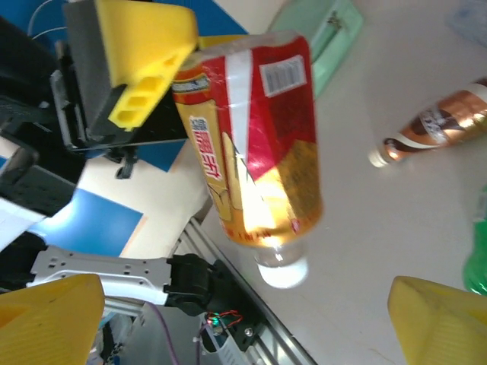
Prompt: Find: distance between gripper tips and the green bottle near 475,266. [centimetres] Answer in JSON.
Response: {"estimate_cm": 28.3}

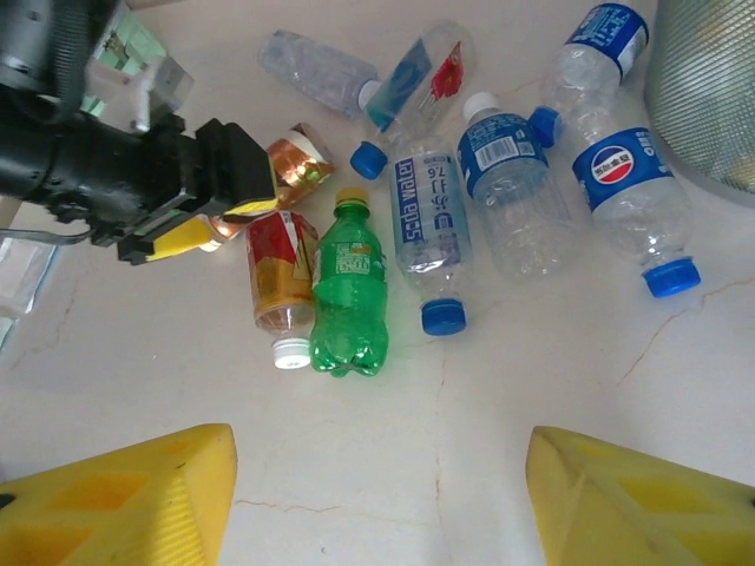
Prompt: Find: distance between gripper tips and the bottle near 349,335. [centimetres] Answer in JSON.
Response: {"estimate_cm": 25.0}

